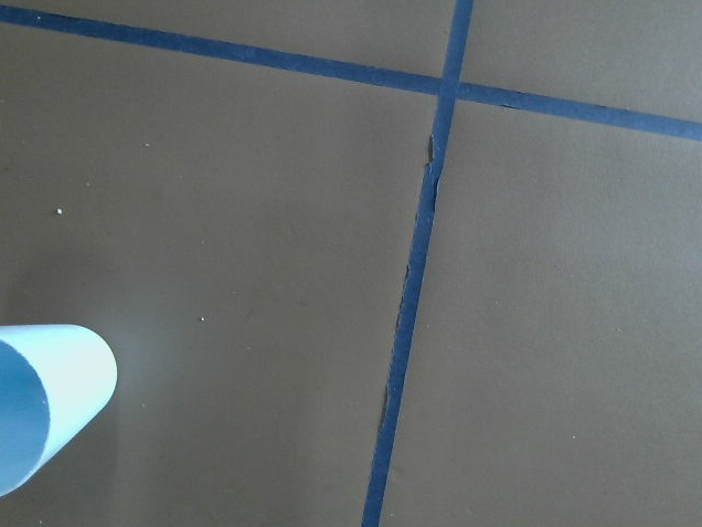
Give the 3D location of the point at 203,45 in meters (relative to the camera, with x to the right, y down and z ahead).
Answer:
(-0.086, -0.127, 0.297)

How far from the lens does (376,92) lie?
0.296m

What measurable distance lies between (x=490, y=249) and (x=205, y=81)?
0.193m

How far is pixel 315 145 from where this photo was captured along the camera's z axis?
298 mm

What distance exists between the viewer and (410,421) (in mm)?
303

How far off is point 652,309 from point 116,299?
1.037ft

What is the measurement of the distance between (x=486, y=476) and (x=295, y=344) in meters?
0.138

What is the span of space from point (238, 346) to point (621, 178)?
0.802 feet

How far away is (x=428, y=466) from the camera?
30.3cm

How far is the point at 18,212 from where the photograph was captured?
0.303m

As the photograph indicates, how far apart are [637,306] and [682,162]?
3.43 inches

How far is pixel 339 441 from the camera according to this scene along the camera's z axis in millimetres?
304

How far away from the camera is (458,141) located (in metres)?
0.297

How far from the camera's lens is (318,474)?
305 millimetres

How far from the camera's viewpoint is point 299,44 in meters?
0.297

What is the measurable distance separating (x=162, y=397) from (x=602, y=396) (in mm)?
260

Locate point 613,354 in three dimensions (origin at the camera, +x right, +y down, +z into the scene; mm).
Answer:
(154, 53, 299)

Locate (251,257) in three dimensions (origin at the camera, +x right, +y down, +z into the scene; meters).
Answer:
(-0.059, -0.003, 0.301)
